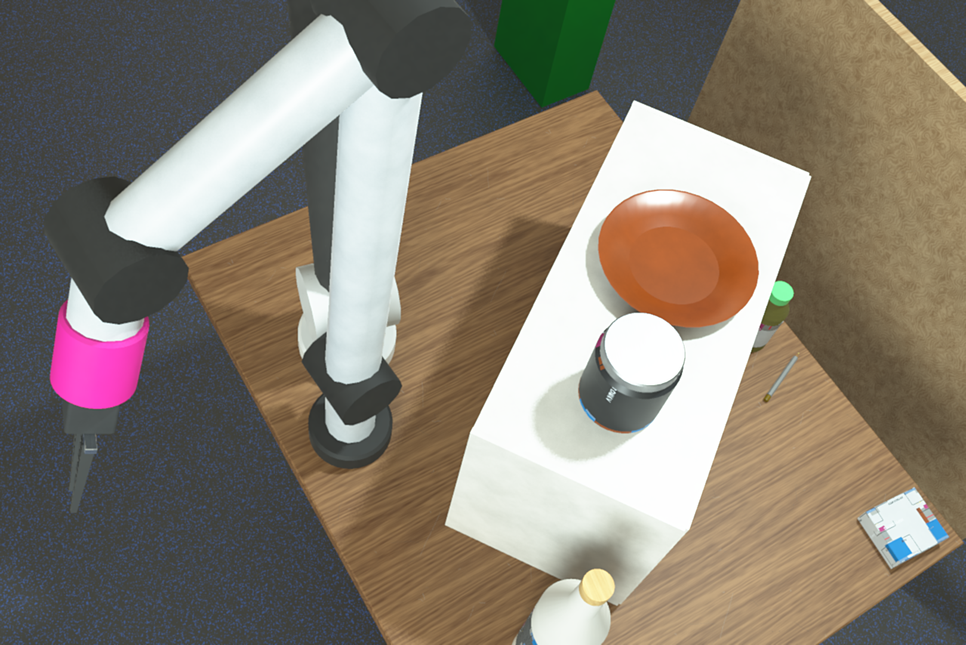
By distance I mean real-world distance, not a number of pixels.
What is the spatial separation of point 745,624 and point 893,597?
2.880 feet

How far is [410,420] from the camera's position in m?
1.337

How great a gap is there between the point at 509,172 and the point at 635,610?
0.666 meters

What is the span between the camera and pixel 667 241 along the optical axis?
46.16 inches

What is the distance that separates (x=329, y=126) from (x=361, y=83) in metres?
0.305

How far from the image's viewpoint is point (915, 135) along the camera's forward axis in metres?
1.504

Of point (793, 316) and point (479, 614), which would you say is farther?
point (793, 316)

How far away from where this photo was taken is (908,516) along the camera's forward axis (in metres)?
1.325

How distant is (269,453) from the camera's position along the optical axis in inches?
77.70

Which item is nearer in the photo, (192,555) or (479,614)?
(479,614)

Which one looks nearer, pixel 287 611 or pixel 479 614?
pixel 479 614

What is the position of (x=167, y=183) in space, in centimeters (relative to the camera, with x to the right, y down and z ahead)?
(-23.3, -10.3, 76.7)

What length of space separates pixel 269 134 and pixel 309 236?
0.721 meters

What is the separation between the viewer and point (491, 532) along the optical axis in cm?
122.7

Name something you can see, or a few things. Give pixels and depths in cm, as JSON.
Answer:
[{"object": "bottle", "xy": [570, 612], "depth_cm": 100.0}, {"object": "plate", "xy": [678, 257], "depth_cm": 116.3}]

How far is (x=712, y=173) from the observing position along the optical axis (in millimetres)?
1235

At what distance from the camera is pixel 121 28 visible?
245.2cm

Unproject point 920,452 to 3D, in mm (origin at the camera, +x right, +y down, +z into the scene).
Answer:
(751, 222, 1777)
